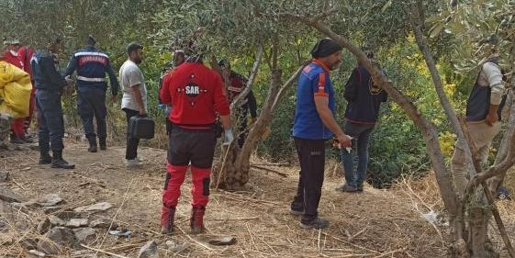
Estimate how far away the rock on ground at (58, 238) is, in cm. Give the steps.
Opposite edges: (37, 247), (75, 234)
True size ≈ 34.0 cm
Apparent size = √((75 − 37)² + (247 − 234)²) = 40 px
Focal length ≈ 580 px
Depth = focal length × true size / apparent size = 580 × 34.0 / 40 = 493.0 cm
